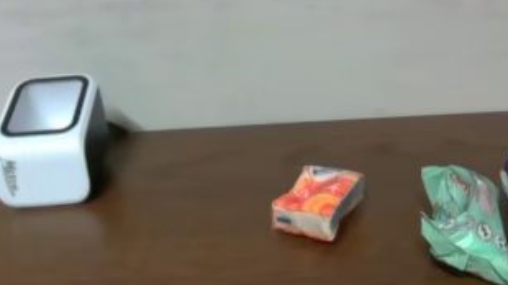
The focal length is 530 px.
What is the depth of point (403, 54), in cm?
58.2
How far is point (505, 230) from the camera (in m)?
0.371
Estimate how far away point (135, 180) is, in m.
0.527
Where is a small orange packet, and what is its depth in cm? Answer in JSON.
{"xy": [308, 210], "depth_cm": 40.0}
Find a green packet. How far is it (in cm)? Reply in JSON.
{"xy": [462, 230], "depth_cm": 35.4}
